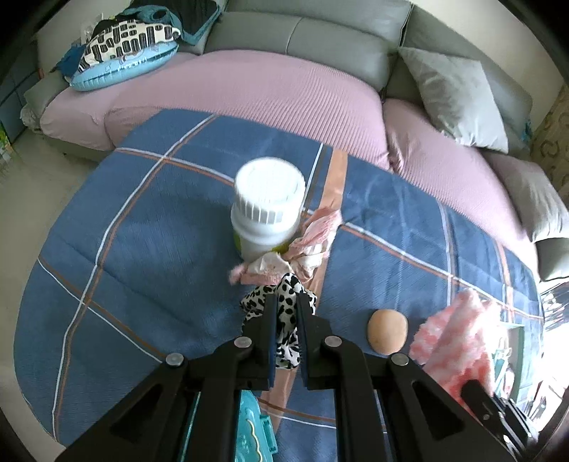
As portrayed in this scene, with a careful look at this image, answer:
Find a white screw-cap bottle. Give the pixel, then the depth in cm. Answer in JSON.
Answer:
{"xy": [266, 209], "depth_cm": 13.9}

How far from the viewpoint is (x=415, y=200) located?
0.301 meters

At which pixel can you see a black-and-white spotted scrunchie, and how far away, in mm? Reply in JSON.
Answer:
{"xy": [284, 316], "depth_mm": 116}

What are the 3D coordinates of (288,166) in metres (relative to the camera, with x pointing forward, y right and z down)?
(0.156, 0.004, -0.058)

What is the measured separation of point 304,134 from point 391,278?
0.909 ft

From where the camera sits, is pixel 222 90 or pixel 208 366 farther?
pixel 222 90

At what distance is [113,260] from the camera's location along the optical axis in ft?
0.607

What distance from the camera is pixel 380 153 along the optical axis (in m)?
0.390

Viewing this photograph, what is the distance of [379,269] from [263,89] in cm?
44.2

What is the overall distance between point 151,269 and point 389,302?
0.846ft

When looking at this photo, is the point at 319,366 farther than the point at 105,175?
No

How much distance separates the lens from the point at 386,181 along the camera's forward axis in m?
0.307

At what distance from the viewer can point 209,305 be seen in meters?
0.190

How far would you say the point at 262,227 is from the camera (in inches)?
6.20

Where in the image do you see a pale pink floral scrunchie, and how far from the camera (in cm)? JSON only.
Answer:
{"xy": [302, 248], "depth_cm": 16.7}

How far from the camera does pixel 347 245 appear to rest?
24.0cm

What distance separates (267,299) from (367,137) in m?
0.416

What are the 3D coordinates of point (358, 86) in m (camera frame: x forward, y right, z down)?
(0.537, 0.242, -0.507)

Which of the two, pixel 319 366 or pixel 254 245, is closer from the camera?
pixel 319 366

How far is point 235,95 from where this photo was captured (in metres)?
0.378
